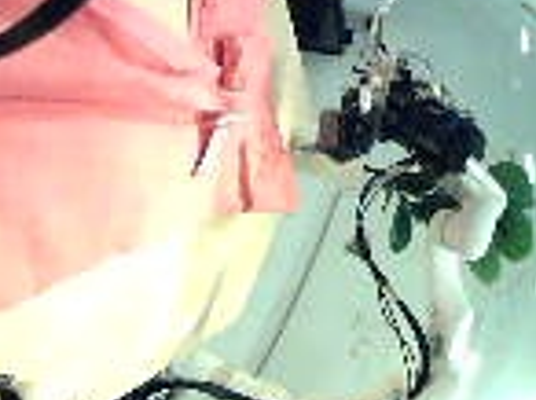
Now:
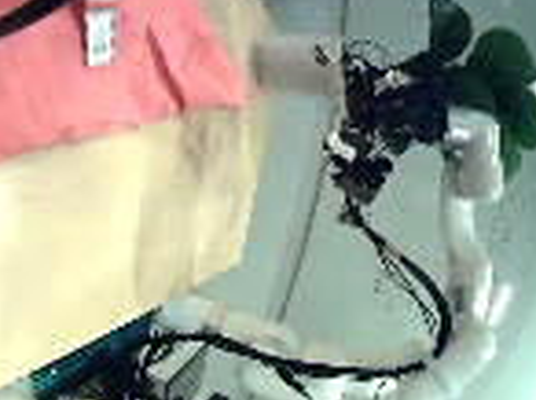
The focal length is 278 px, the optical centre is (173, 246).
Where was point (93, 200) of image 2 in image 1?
[162, 280]
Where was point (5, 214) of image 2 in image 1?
[102, 299]
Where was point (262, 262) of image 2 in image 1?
[251, 313]
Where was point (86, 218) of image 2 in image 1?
[153, 296]
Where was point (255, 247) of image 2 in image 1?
[246, 299]
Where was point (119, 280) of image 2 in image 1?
[158, 343]
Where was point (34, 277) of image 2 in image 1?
[106, 346]
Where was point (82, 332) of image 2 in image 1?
[122, 386]
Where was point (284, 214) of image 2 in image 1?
[279, 273]
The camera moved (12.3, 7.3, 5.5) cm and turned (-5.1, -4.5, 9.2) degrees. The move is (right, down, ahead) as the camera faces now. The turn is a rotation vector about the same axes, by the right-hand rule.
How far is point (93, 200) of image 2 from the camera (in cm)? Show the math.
In image 1: (162, 280)
Lens distortion: small
Corrected for the turn = (162, 280) rotated by (5.1, 4.5, -9.2) degrees = (187, 255)
Disparity in x = 187 − 93 = 94 px
Pixels from centre = 187 − 173 = 14 px
Depth = (focal length × move right − pixels from centre × move ahead) ÷ disparity = (278 × 12.3 − 14 × 5.5) ÷ 94 = (3419.4 − 77) ÷ 94 = 3342.4 ÷ 94 = 35.6 cm
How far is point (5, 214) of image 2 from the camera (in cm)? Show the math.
In image 1: (102, 299)
Lens distortion: too large to triangulate
Depth ≈ 25.3 cm
